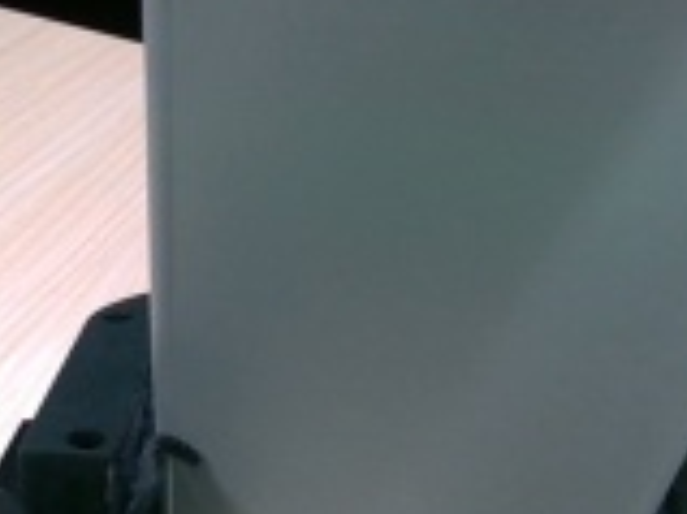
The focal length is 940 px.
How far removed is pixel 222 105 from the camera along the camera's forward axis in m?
0.064

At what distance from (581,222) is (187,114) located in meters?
0.028

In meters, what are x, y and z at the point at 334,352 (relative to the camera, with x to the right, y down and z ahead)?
(-0.001, 0.008, 0.074)

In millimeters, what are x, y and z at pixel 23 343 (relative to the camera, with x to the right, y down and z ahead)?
(-139, 37, 396)

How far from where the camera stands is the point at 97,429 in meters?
0.078

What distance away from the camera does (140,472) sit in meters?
0.082

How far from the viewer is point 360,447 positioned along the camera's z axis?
0.260 ft

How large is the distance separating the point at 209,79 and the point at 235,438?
0.106ft

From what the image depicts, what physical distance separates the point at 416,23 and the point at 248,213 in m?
0.018

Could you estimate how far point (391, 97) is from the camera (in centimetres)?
6.3

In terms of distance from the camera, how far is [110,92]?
0.578 meters

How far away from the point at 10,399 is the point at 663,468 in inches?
13.19

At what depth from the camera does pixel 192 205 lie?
0.222 ft

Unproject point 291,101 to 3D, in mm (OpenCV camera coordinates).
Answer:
(-4, -10, 63)

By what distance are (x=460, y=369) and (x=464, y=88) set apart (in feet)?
0.076

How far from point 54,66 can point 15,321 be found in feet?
0.812

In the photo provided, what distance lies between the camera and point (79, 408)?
0.082 meters

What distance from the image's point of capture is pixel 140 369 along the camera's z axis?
9.0 cm
